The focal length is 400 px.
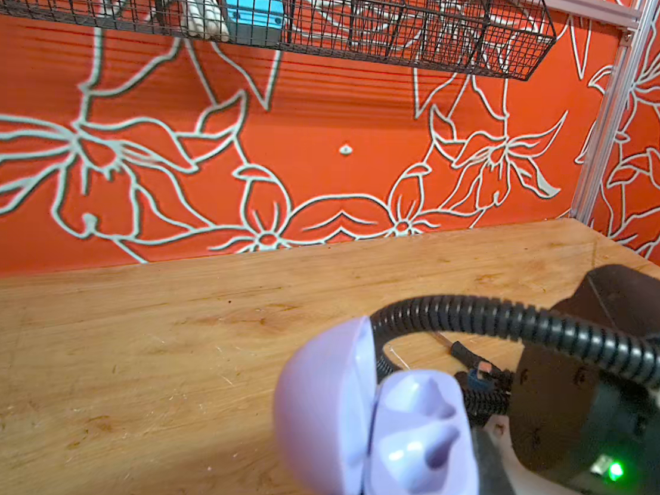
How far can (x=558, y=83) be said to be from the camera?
2.247 ft

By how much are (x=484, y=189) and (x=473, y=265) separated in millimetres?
204

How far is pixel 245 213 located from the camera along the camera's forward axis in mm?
627

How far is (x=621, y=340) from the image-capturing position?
8.5 centimetres

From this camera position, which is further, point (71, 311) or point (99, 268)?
point (99, 268)

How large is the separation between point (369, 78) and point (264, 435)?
0.46 m

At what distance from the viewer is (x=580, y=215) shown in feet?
2.74

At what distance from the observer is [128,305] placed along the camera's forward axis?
507 millimetres

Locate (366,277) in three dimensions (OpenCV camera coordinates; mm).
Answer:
(56, 39, 570)

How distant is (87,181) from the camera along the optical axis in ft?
1.82

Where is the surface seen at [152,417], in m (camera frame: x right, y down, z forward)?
(-0.139, 0.129, 0.377)

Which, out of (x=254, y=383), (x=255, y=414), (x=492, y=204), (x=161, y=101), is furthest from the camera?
(x=492, y=204)

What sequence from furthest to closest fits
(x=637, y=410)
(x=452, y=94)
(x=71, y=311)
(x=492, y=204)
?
(x=492, y=204) > (x=452, y=94) > (x=71, y=311) > (x=637, y=410)

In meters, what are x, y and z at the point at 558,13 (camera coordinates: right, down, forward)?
(0.401, -0.389, 0.621)

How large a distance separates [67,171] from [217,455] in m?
0.38

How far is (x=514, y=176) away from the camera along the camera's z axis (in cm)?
75.1

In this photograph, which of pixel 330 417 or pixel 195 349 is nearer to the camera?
pixel 330 417

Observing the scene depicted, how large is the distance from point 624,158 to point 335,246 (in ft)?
2.10

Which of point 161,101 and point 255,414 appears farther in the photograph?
point 161,101

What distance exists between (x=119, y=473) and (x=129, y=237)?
0.33 metres

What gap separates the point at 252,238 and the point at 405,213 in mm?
260

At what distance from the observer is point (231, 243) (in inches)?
25.22

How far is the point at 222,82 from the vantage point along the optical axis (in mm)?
543
